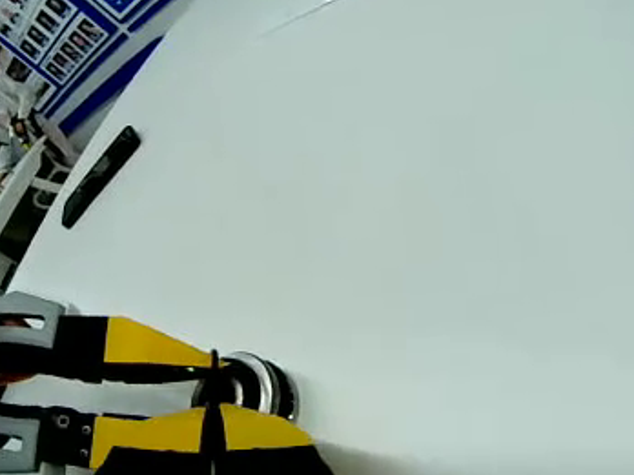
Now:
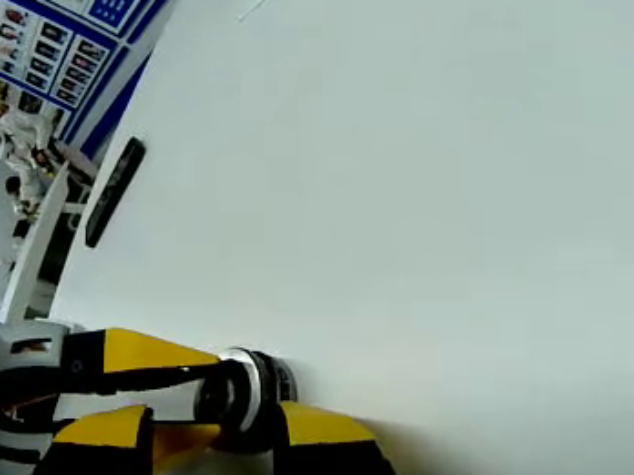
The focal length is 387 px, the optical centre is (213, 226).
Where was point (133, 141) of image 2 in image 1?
[128, 130]
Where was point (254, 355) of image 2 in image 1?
[266, 365]
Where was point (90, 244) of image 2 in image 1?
[66, 225]
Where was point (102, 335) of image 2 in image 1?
[104, 322]
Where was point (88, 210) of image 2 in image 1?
[67, 189]
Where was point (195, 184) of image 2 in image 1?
[196, 186]
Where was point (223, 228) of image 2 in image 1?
[223, 235]
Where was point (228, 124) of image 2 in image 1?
[239, 134]
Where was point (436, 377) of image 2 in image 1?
[434, 402]
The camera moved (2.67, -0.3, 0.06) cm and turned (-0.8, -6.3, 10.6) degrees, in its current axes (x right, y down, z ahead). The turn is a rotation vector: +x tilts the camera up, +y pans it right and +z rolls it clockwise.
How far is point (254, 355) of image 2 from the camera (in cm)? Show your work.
Match in image 1: (266, 365)
Lens distortion: too large to triangulate
Depth by eye ≈ 13.8 cm
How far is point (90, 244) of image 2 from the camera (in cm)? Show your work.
Match in image 1: (66, 225)
Lens distortion: too large to triangulate
Depth by eye ≈ 50.5 cm
